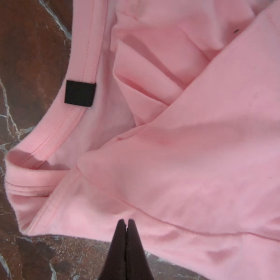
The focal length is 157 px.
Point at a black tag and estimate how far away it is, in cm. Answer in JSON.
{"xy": [80, 93], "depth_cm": 11.4}
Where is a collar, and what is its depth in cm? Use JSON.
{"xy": [53, 135], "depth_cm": 12.1}
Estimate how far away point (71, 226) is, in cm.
11.5
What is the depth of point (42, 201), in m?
0.123
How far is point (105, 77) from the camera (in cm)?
11.4
